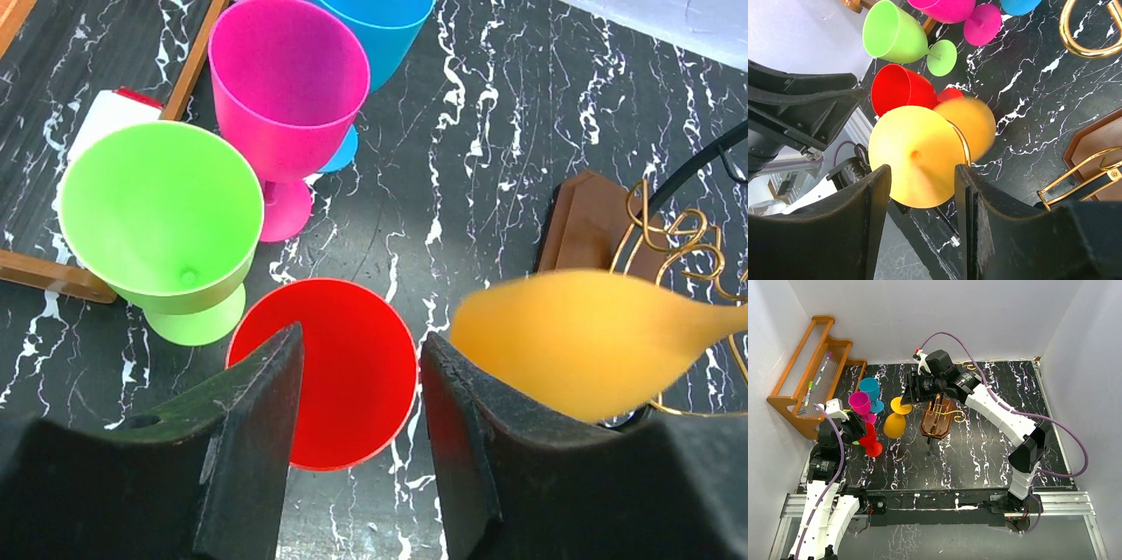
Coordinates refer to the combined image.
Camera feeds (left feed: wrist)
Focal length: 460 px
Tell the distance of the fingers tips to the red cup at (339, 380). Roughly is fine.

about 0.09 meters

